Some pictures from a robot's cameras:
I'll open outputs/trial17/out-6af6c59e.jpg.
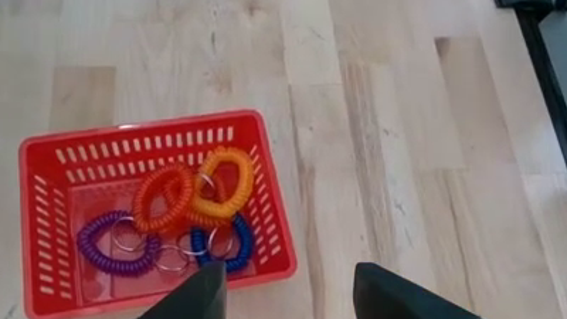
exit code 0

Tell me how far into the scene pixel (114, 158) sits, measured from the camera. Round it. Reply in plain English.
Measured from the camera, pixel (114, 158) is 0.30 meters away.
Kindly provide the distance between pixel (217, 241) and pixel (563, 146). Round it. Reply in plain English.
The straight-line distance between pixel (217, 241) and pixel (563, 146) is 0.31 meters.
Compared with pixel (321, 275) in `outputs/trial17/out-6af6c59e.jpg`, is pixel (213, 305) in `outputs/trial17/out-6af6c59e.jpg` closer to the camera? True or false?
true
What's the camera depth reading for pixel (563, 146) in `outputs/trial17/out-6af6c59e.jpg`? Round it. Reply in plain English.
Looking through the camera, pixel (563, 146) in `outputs/trial17/out-6af6c59e.jpg` is about 0.41 meters away.
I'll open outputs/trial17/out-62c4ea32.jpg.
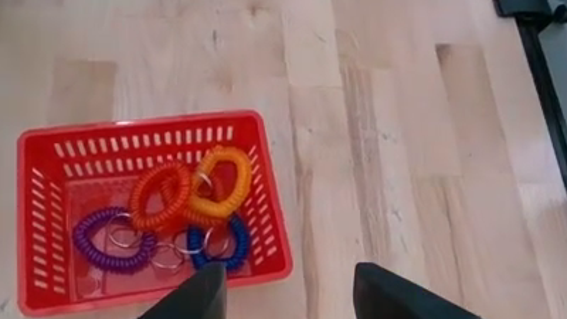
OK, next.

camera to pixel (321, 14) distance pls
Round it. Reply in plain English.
The z-distance from the camera to pixel (321, 14) is 0.43 meters.
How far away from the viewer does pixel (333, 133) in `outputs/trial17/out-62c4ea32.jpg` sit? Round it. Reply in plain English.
Pixel (333, 133) in `outputs/trial17/out-62c4ea32.jpg` sits 0.38 meters from the camera.
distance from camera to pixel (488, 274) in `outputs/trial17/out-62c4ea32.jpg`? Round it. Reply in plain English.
The range from the camera to pixel (488, 274) in `outputs/trial17/out-62c4ea32.jpg` is 0.35 meters.
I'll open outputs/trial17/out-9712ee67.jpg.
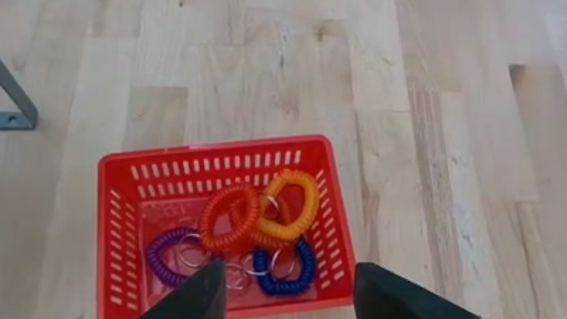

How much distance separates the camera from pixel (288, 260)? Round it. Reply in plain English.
The distance between the lens and pixel (288, 260) is 0.32 meters.
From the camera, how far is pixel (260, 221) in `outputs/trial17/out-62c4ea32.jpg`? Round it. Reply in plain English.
Pixel (260, 221) in `outputs/trial17/out-62c4ea32.jpg` is at a depth of 0.30 meters.
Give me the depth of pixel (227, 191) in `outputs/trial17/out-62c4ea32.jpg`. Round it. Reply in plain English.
The range from the camera to pixel (227, 191) in `outputs/trial17/out-62c4ea32.jpg` is 0.32 meters.
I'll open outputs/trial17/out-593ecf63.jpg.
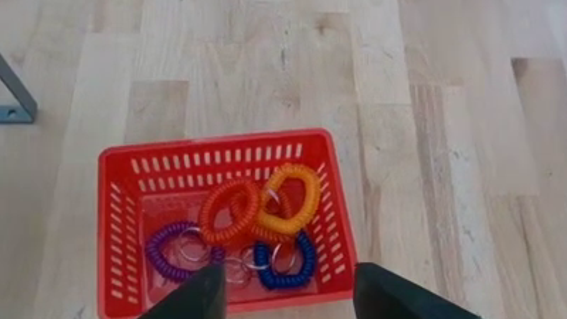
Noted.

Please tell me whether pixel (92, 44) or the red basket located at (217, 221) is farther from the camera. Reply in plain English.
Seen from the camera, of pixel (92, 44) and the red basket located at (217, 221) the further one is pixel (92, 44).
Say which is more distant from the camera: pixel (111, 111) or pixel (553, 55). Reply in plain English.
Between pixel (111, 111) and pixel (553, 55), the one lying at greater depth is pixel (553, 55).
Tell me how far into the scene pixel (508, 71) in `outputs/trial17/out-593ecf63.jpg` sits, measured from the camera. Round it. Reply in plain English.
In camera coordinates, pixel (508, 71) in `outputs/trial17/out-593ecf63.jpg` has a depth of 0.42 meters.
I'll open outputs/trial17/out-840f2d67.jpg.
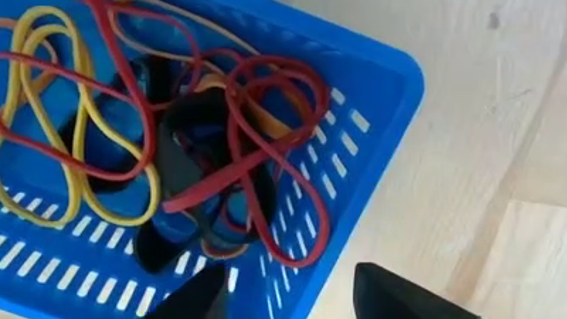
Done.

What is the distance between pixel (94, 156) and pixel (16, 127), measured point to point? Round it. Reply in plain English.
The segment joining pixel (94, 156) and pixel (16, 127) has a length of 0.03 meters.
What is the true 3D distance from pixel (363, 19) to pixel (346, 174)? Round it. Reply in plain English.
Pixel (346, 174) lies at a distance from pixel (363, 19) of about 0.06 meters.
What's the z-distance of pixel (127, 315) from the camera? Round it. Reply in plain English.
The range from the camera to pixel (127, 315) is 0.14 meters.
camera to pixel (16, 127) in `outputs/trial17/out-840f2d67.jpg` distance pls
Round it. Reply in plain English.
Along the camera's viewing axis, pixel (16, 127) in `outputs/trial17/out-840f2d67.jpg` is 0.16 meters out.
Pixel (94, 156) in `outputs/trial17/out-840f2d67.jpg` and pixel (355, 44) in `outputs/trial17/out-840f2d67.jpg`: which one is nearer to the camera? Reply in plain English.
When pixel (94, 156) in `outputs/trial17/out-840f2d67.jpg` and pixel (355, 44) in `outputs/trial17/out-840f2d67.jpg` are compared by distance to the camera, the closer is pixel (355, 44) in `outputs/trial17/out-840f2d67.jpg`.
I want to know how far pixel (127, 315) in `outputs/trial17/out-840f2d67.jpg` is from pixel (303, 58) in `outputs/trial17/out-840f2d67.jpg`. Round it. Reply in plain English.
The distance of pixel (127, 315) in `outputs/trial17/out-840f2d67.jpg` from pixel (303, 58) in `outputs/trial17/out-840f2d67.jpg` is about 0.10 meters.
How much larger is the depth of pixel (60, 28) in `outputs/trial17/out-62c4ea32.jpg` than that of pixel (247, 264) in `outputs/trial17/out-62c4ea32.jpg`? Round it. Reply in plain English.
The camera's distance to pixel (60, 28) in `outputs/trial17/out-62c4ea32.jpg` is greater than its distance to pixel (247, 264) in `outputs/trial17/out-62c4ea32.jpg` by 0.06 meters.
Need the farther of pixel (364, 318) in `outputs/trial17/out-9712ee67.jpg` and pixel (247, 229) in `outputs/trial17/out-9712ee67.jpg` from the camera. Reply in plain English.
Of pixel (364, 318) in `outputs/trial17/out-9712ee67.jpg` and pixel (247, 229) in `outputs/trial17/out-9712ee67.jpg`, the one sitting further away is pixel (247, 229) in `outputs/trial17/out-9712ee67.jpg`.
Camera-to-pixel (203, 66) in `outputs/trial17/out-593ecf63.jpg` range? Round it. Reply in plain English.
From the lens, pixel (203, 66) in `outputs/trial17/out-593ecf63.jpg` is about 0.40 meters away.
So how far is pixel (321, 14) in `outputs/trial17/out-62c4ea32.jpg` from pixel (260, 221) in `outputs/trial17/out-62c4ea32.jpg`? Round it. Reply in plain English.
The estimated distance from pixel (260, 221) in `outputs/trial17/out-62c4ea32.jpg` to pixel (321, 14) in `outputs/trial17/out-62c4ea32.jpg` is 0.22 meters.
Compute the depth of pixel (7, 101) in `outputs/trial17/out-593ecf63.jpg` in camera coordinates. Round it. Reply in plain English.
The photo places pixel (7, 101) in `outputs/trial17/out-593ecf63.jpg` at a depth of 0.36 meters.
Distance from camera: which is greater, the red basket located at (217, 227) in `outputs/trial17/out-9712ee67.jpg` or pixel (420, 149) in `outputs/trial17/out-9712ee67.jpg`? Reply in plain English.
For the red basket located at (217, 227) in `outputs/trial17/out-9712ee67.jpg` versus pixel (420, 149) in `outputs/trial17/out-9712ee67.jpg`, the deeper object is pixel (420, 149) in `outputs/trial17/out-9712ee67.jpg`.
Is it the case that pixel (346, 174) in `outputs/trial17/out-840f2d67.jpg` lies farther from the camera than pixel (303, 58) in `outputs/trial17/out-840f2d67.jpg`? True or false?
false
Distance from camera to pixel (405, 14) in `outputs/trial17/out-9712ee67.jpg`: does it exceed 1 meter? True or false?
false
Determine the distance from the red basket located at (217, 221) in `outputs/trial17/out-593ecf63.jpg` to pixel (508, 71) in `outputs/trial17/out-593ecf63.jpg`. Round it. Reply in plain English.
A string stretched from the red basket located at (217, 221) in `outputs/trial17/out-593ecf63.jpg` to pixel (508, 71) in `outputs/trial17/out-593ecf63.jpg` would measure 0.29 meters.
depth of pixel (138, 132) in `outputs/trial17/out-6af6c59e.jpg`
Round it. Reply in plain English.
From where the picture was taken, pixel (138, 132) in `outputs/trial17/out-6af6c59e.jpg` is about 0.29 meters away.
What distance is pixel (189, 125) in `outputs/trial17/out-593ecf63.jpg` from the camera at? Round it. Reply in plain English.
Pixel (189, 125) in `outputs/trial17/out-593ecf63.jpg` lies at roughly 0.37 meters from the camera.
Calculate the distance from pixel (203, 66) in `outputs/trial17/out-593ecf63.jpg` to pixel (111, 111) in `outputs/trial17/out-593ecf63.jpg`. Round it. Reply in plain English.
Taking depth into account, pixel (203, 66) in `outputs/trial17/out-593ecf63.jpg` and pixel (111, 111) in `outputs/trial17/out-593ecf63.jpg` are 0.09 meters apart.
